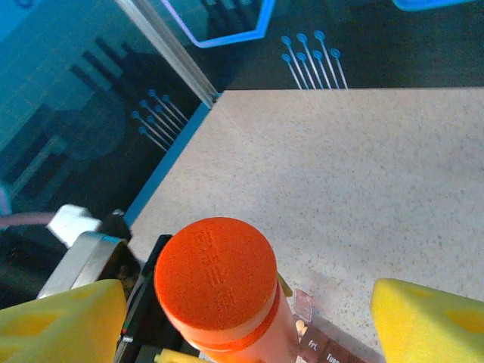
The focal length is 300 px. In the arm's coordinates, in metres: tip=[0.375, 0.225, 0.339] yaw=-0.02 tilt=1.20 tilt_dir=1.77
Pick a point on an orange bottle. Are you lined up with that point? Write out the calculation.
Orange bottle: pixel (221, 295)
Spot straight below the gripper: (268, 306)
Gap right in the picture ~ -0.015 m
Gap up in the picture ~ 0.005 m
Picture right, in the arm's axes = (cos(yaw), sin(yaw)) = (cos(-0.02), sin(-0.02)) = (1.000, -0.020)
Picture up, in the arm's axes = (-sin(yaw), cos(yaw)) = (0.020, 1.000)
Move = gap right * picture right + gap up * picture up = -0.015 * (1.000, -0.020) + 0.005 * (0.020, 1.000) = (-0.015, 0.005) m
New position = tip + move = (0.375, 0.225) + (-0.015, 0.005) = (0.360, 0.230) m
Distance to move = sqrt((-0.015)**2 + 0.005**2) = 0.016 m
Lined up (within 0.02 m)? 0.016 < 0.02, so yes
